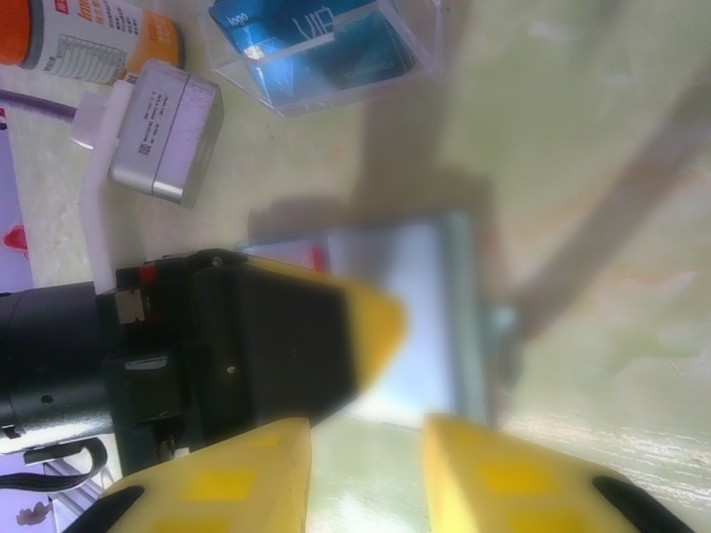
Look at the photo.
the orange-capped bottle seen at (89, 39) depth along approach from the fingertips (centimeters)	21
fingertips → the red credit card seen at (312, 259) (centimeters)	15
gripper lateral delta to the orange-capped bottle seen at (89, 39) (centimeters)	16 left
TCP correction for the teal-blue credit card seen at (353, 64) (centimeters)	0 left, then 7 up
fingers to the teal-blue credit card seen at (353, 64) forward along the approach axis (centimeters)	15
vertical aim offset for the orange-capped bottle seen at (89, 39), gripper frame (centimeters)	9 up
